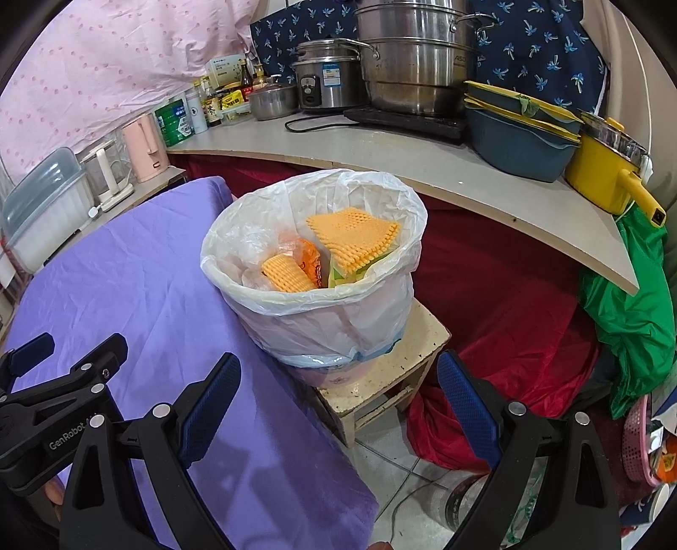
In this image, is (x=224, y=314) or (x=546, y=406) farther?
(x=546, y=406)

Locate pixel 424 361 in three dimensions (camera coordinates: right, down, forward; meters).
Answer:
(0.157, 0.143, 0.461)

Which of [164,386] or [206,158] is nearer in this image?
[164,386]

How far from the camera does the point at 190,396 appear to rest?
7.5cm

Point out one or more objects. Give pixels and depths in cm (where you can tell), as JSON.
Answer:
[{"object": "shelf", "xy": [380, 160], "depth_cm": 37.8}, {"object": "white-lined trash bin", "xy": [314, 270]}, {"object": "small stool", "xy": [397, 360], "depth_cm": 44.2}]

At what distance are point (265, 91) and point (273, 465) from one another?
0.95 meters

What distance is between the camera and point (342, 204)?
381mm

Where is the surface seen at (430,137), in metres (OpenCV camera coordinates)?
(0.190, -0.310, 0.469)

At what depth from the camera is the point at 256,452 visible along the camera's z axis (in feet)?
0.52

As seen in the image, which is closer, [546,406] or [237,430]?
[237,430]

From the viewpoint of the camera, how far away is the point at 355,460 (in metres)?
0.73

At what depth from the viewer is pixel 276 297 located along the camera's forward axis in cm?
20.8

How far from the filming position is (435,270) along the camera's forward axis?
512mm

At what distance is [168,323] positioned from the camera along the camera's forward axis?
0.24m

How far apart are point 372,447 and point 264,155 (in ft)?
2.94

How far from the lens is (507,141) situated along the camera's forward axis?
0.31m

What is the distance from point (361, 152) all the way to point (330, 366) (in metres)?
0.35

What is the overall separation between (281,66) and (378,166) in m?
1.09
